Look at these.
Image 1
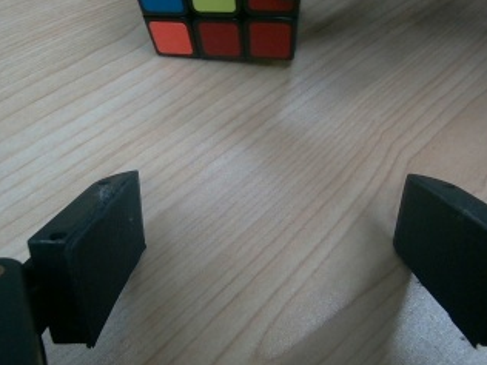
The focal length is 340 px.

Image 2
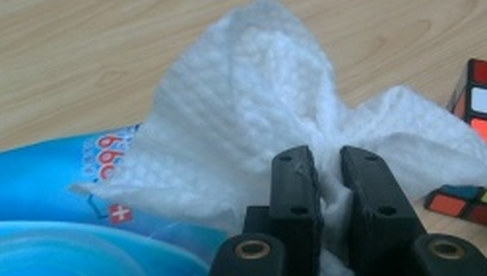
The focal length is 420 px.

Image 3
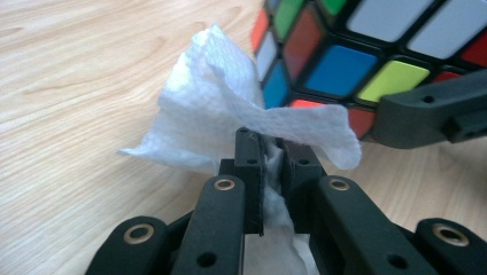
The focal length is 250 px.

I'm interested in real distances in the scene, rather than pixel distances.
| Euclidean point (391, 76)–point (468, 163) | 18.4cm. |
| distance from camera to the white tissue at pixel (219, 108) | 10.4cm. |
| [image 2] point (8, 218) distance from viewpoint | 14.0cm. |
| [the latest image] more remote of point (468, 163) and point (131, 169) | Point (468, 163). |
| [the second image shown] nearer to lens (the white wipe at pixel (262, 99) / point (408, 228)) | Point (408, 228). |
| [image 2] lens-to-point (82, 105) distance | 27.1cm. |
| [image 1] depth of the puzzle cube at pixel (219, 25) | 11.9cm. |
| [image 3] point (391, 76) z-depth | 6.9cm. |
